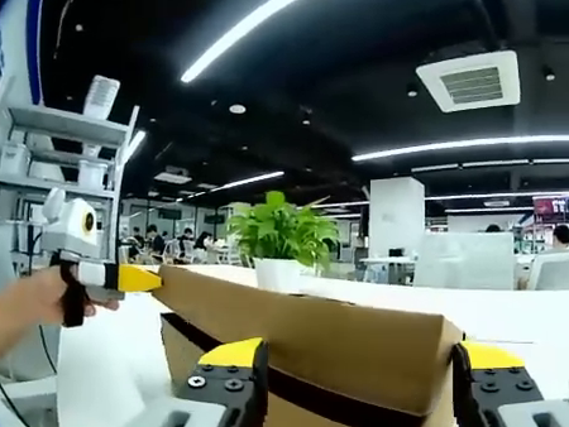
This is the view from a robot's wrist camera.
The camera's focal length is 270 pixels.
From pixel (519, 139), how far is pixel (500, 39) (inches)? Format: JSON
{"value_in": 80}
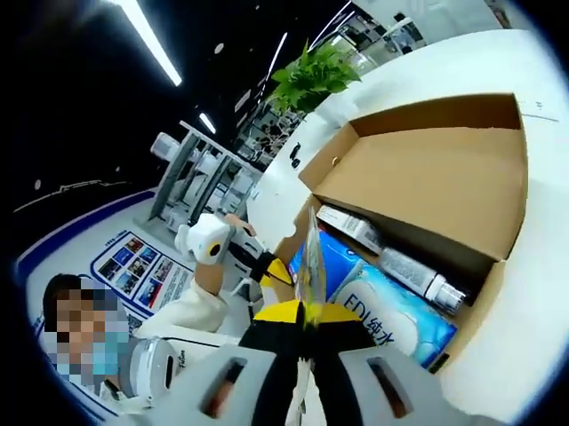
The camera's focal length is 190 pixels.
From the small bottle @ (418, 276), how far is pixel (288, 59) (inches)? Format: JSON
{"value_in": 243}
